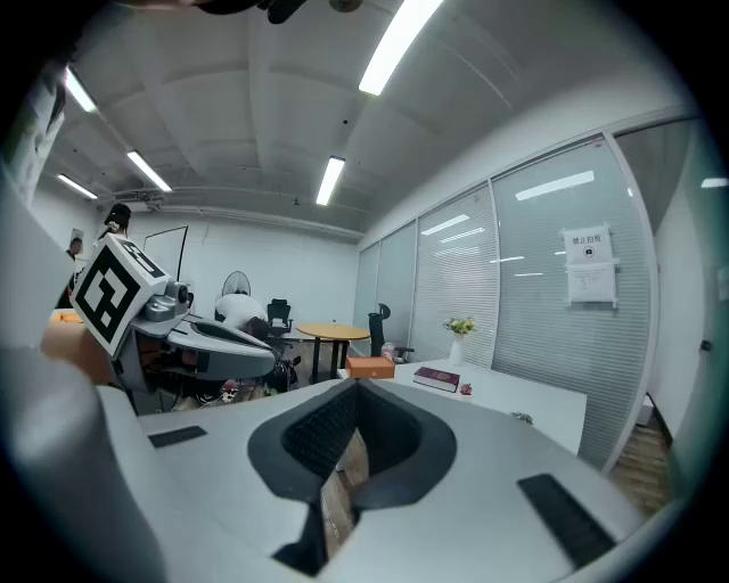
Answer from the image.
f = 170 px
Operator: Along the viewing direction, how far away is the spot at (330, 172), in metres? A rough figure will do.
Robot: The depth is 2.0 m.
Operator: Not the pixel distance, the real one: how far is the spot at (286, 347) from the spot at (243, 149), in metres? A rough figure will do.
Robot: Around 3.9 m, point to point.
Operator: The spot at (286, 347) and the spot at (292, 278): which is further from the camera?
Robot: The spot at (292, 278) is further away.
